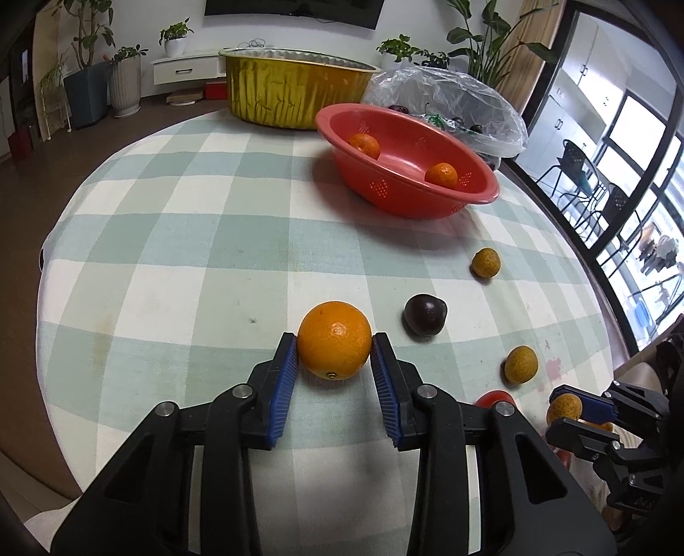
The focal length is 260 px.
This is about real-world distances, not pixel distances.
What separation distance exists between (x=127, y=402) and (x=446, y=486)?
5.74 inches

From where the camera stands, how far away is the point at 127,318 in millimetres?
122

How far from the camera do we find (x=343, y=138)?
26.4 cm

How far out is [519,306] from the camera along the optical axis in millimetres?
202

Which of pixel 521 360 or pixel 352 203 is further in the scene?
pixel 352 203

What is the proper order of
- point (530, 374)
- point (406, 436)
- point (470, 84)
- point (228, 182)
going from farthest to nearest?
point (470, 84) > point (228, 182) > point (530, 374) > point (406, 436)

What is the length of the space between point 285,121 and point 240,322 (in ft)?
0.903

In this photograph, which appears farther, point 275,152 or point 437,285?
point 275,152

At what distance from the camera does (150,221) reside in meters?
0.171

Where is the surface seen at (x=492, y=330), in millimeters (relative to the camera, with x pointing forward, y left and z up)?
(178, -125, -44)

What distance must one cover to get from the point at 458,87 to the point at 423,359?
0.437 metres

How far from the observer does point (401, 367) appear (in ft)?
0.311

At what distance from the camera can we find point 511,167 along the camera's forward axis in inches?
84.50

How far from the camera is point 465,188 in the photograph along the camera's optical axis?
0.260 meters

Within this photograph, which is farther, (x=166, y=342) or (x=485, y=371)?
(x=485, y=371)

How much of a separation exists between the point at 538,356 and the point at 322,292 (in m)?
0.195

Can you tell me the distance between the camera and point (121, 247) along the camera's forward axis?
0.150 m

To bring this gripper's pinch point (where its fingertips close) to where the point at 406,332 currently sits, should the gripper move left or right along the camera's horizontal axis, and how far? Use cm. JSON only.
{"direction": "right", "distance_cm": 4.7}

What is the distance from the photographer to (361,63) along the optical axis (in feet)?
1.145

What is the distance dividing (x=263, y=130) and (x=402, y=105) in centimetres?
24.9

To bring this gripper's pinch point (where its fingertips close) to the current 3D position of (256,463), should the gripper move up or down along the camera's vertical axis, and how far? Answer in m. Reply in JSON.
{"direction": "down", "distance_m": 0.055}

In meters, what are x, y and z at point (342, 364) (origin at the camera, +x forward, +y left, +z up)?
(0.109, -0.004, -0.039)

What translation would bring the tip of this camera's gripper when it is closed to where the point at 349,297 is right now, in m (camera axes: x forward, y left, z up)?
(0.039, -0.010, 0.020)

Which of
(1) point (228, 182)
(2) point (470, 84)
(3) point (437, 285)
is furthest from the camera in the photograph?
(2) point (470, 84)

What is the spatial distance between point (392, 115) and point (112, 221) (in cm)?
32.9

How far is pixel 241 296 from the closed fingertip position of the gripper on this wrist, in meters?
0.063

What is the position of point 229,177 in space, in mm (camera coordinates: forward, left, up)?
(222, 98, 90)
